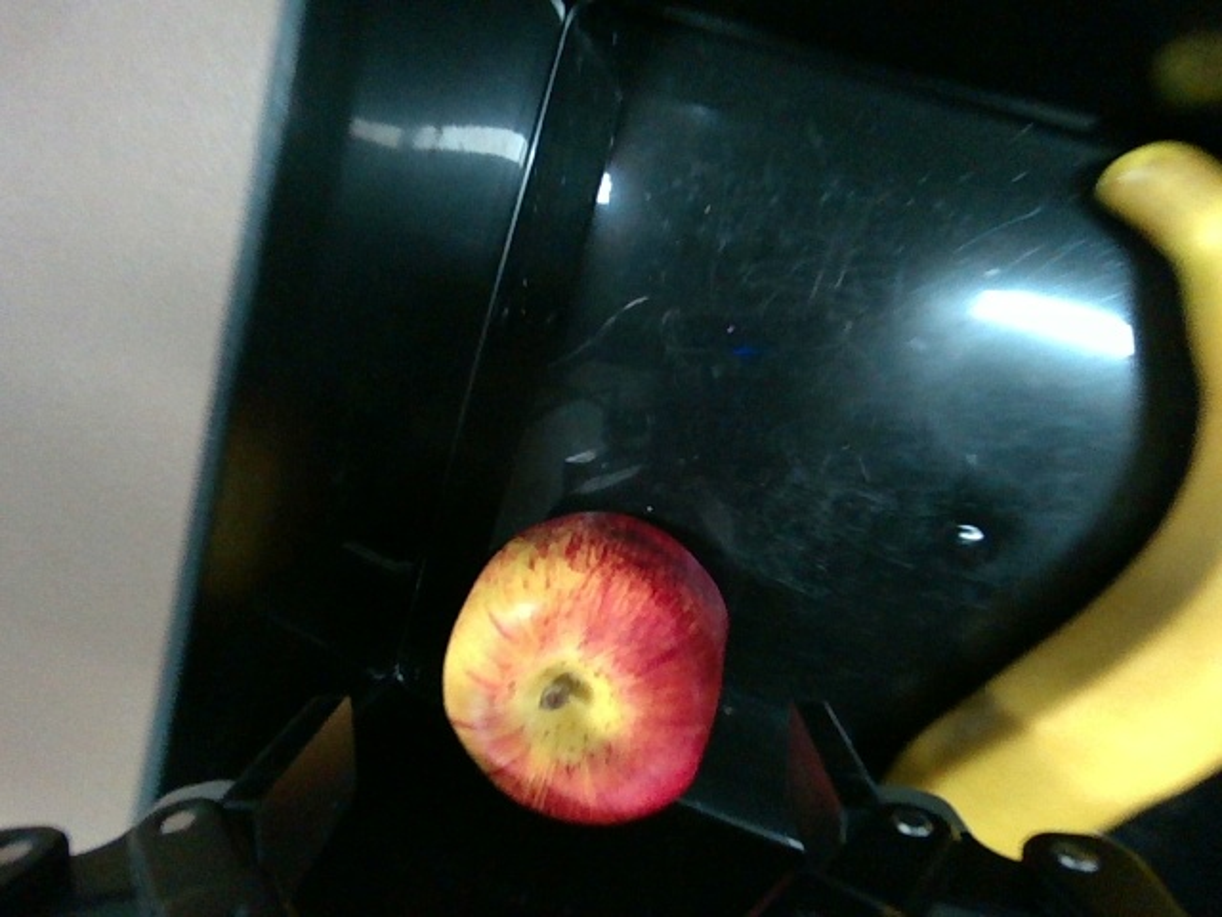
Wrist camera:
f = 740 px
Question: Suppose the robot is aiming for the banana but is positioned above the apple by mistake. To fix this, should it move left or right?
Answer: Right.

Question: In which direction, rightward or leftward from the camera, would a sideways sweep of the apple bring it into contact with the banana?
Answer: Rightward.

